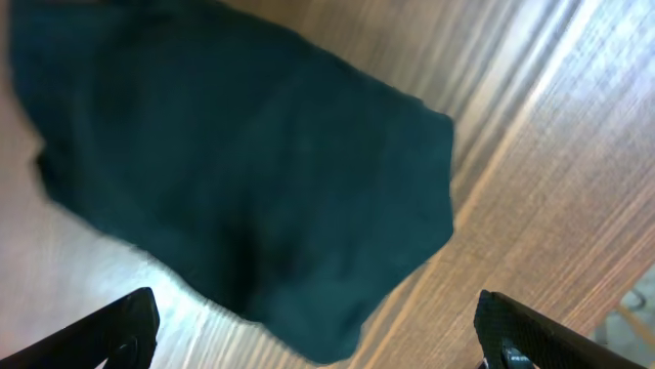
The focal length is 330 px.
Which side of the fingers is the dark garment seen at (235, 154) on, and how far over?
=> 0.04m to the left
Give the along-axis distance from the fingertip plane to the dark garment.
=> 0.08m
